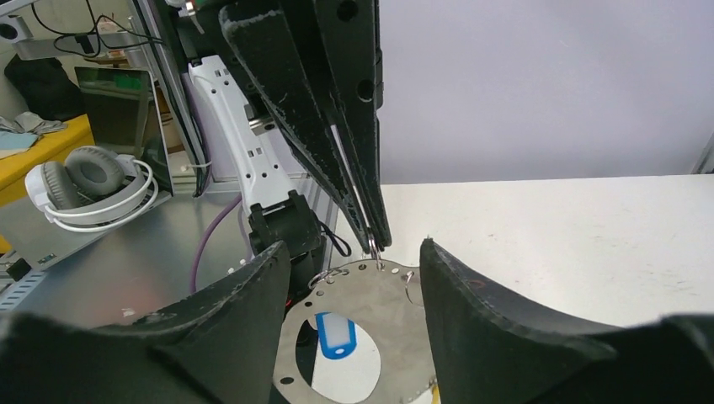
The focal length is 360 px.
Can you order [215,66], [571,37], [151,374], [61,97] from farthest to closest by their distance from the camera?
1. [61,97]
2. [571,37]
3. [215,66]
4. [151,374]

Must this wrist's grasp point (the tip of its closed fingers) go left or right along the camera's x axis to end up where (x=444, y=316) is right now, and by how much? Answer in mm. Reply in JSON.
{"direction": "right", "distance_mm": 26}

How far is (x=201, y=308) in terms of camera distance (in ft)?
0.26

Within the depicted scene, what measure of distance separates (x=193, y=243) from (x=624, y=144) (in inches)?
32.78

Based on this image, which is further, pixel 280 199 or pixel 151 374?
pixel 280 199

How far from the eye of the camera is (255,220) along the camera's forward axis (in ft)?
1.40

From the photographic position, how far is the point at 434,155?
0.75 meters

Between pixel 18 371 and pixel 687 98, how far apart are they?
898 millimetres

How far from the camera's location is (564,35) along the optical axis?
0.60 meters

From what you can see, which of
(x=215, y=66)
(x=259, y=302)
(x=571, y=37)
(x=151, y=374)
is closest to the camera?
(x=151, y=374)

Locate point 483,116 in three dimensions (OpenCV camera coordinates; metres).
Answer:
(0.242, -0.170, 0.697)

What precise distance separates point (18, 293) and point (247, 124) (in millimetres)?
463

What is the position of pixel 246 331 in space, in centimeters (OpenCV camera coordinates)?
(-2.7, 3.1, 8.8)

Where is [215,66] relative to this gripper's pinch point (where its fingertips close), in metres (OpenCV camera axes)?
(-0.165, -0.180, 0.273)

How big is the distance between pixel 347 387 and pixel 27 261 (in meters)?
0.57

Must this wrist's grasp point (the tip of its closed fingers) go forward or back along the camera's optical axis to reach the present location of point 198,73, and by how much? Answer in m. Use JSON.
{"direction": "forward", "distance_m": 0.270}

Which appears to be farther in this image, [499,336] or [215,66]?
[215,66]

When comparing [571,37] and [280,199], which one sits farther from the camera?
[571,37]

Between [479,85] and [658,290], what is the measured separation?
16.47 inches

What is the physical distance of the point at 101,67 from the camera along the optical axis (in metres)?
0.68

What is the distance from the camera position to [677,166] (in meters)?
0.73

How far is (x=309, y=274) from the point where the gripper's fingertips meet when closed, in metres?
0.37

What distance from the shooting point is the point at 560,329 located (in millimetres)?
62

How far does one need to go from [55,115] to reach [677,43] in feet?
9.80

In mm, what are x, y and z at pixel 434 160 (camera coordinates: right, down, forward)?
(161, -94, 761)

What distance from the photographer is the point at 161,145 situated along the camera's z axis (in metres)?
0.70

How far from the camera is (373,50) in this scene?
0.457ft
